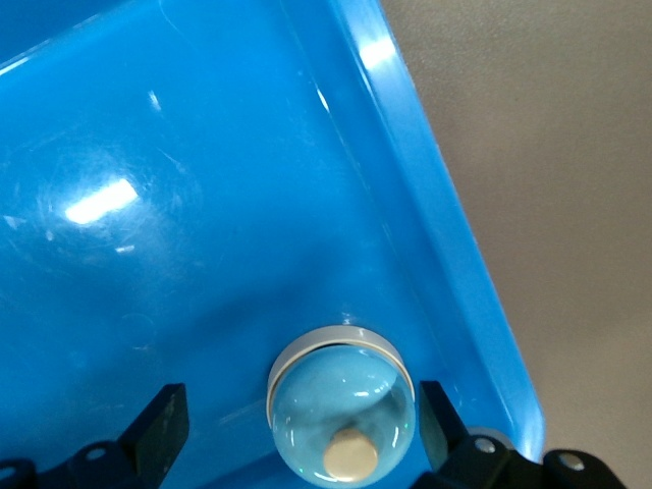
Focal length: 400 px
Does reaching the tray at (205, 204) mean moving the hand left or right?

Left.

Relative to the TCP, is the blue bell at (341, 402) off to the right? Reply YES or NO.

YES.

Up or down in the image to point at the tray at (205, 204)?

Up.

